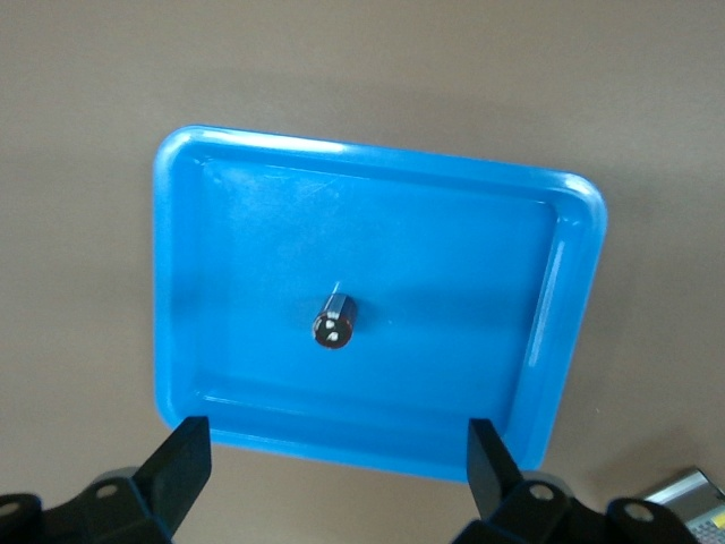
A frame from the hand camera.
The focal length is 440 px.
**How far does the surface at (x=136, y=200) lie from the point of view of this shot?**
36.3 centimetres.

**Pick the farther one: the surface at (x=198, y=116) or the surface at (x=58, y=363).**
The surface at (x=58, y=363).

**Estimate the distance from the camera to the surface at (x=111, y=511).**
9.6 centimetres.

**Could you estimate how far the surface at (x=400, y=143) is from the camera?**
33.9 centimetres.

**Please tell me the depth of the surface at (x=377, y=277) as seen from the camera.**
36.7 centimetres.

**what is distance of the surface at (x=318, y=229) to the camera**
35.9 centimetres.

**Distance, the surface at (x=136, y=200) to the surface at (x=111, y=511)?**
32.0 centimetres.

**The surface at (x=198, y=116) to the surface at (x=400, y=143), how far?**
16.0 centimetres.

